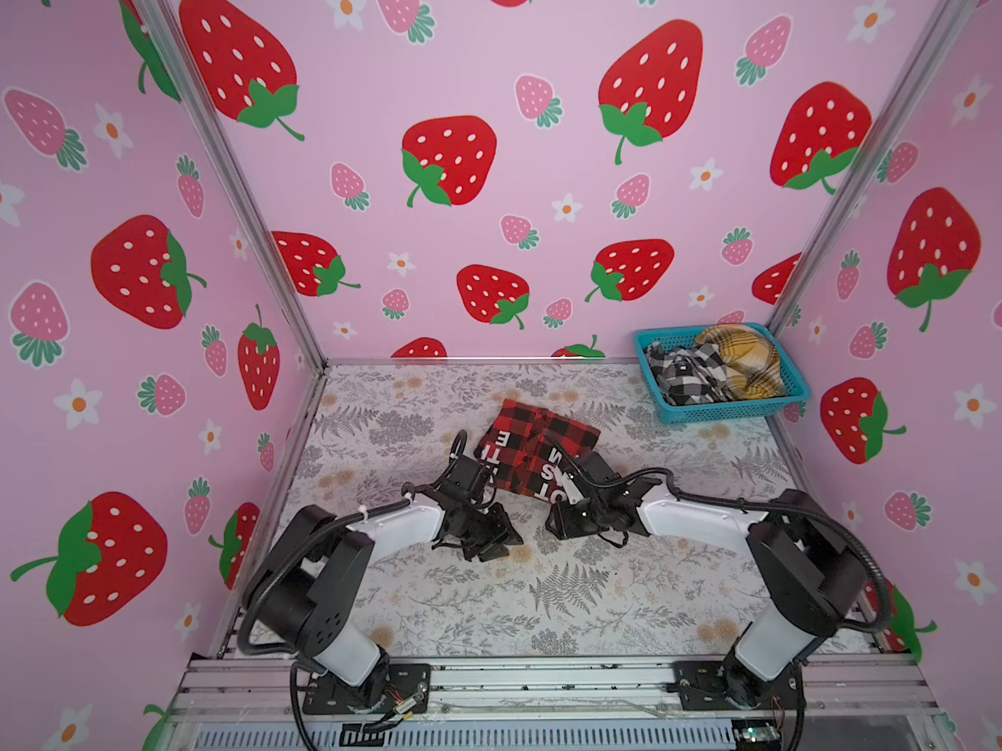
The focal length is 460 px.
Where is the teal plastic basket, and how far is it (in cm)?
(796, 391), 106.3 cm
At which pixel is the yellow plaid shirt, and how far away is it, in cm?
(750, 364), 108.4 cm
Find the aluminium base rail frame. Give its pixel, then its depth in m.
(861, 704), 0.743 m
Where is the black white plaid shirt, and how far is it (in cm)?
(695, 374), 107.2 cm
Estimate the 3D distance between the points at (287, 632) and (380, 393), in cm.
77.0
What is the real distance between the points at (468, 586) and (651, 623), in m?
0.338
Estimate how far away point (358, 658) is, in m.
0.610
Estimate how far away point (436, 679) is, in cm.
77.5
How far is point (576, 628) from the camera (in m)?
0.817
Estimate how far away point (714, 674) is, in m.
0.761
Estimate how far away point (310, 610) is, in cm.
44.9
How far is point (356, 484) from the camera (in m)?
1.002
